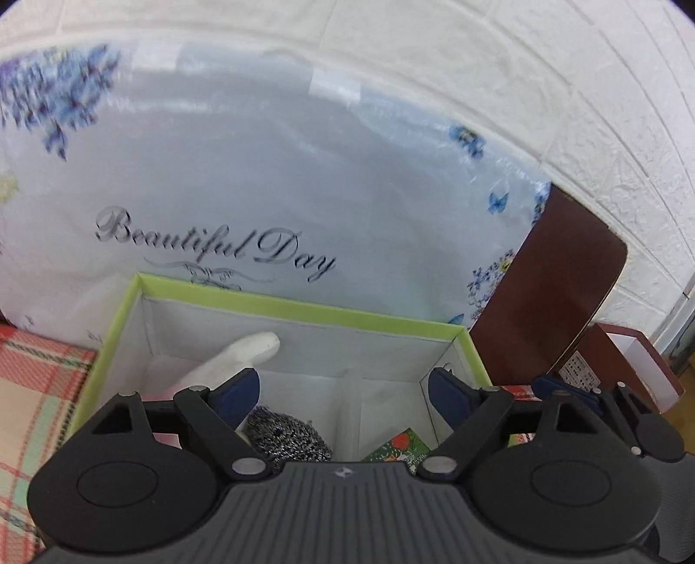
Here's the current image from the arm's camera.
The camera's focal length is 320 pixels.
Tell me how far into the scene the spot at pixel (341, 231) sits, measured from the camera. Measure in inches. approx. 8.4in
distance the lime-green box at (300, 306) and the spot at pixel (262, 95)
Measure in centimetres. approx. 14.9cm
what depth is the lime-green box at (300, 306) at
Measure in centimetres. approx. 23.9cm
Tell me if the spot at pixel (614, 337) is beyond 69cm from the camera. no
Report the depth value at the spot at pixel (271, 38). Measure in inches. approx. 5.8in
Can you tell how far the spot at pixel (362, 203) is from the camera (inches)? approx. 8.0in
